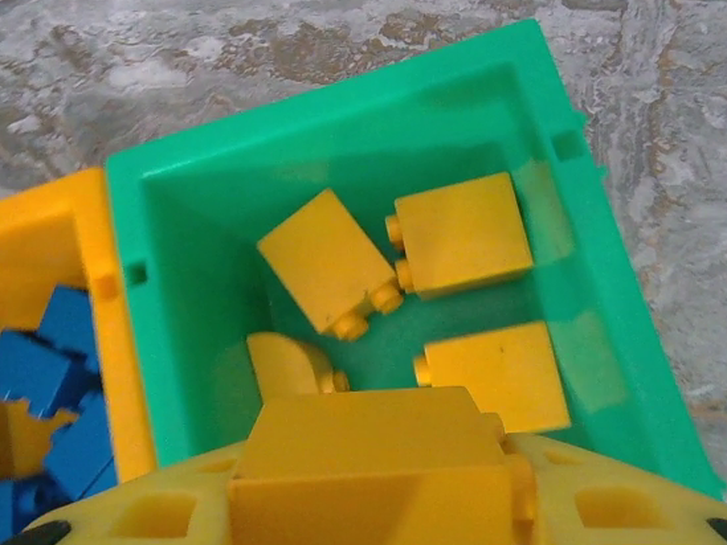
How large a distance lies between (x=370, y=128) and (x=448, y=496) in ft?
0.326

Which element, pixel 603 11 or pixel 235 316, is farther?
pixel 603 11

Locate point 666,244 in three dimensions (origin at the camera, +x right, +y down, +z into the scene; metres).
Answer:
(0.112, -0.010, 0.185)

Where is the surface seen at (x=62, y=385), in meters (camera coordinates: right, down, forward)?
(-0.106, 0.040, 0.185)

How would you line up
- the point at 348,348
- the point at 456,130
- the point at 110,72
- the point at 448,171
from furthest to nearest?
the point at 110,72 → the point at 348,348 → the point at 448,171 → the point at 456,130

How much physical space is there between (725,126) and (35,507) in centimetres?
28.6

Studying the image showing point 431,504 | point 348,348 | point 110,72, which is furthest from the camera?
point 110,72

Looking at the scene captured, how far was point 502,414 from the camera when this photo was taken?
15.5cm

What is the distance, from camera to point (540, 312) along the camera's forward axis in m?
0.170

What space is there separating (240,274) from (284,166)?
51mm

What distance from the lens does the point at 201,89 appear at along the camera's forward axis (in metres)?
0.230

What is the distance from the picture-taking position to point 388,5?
0.219m

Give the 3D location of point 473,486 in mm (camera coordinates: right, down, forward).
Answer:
(15, 28, 68)

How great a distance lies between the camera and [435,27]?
214 millimetres

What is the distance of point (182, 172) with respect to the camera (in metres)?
0.138

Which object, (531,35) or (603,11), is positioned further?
(603,11)

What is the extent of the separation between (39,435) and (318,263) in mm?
144

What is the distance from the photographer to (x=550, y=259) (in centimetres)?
14.5

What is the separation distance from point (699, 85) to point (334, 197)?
147mm

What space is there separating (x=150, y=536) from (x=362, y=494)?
0.104 feet

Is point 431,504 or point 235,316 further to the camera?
point 235,316

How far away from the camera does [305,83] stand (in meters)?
0.221

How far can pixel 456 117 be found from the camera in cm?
14.3
